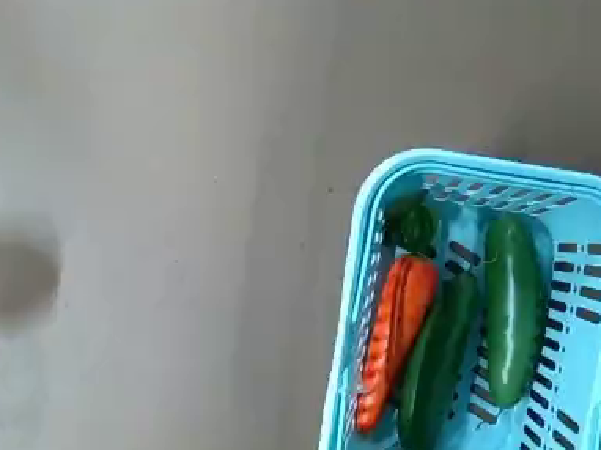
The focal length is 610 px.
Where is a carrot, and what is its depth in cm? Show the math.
Position in the image: (412, 277)
Opposite edges: (358, 427), (420, 257)
Span in pixels = sqrt((420 - 358)**2 + (427 - 257)**2) = 181 px
Actual span ~ 16.5 cm
Depth = focal length * actual span / span in pixels = 610 * 16.5 / 181 = 55.6 cm
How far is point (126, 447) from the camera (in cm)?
57.8
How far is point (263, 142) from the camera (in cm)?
54.3
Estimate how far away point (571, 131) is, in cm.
54.6
